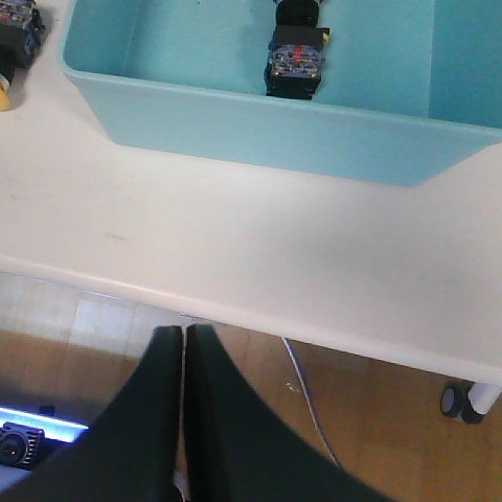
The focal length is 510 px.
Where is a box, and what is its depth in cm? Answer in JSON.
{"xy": [418, 91], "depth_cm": 37.4}
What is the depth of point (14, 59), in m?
0.37
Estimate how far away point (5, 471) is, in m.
0.78
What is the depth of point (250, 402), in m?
0.08
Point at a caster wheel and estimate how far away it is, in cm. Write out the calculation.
Pixel: (453, 397)
Endpoints: (449, 416), (456, 385)
Span in the image = √((456 - 449)² + (416 - 385)²) = 32 px
True span ≈ 6.3 cm
Distance from the camera = focal length · true span / span in the image = 510 · 6.3 / 32 = 100.4 cm
